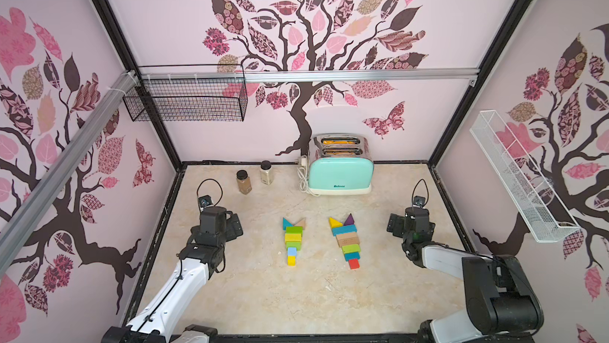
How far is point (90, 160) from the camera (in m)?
0.75
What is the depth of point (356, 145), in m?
1.04
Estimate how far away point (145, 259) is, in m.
1.00
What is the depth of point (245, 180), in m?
1.07
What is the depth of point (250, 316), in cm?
82.9
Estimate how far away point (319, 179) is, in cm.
106.6
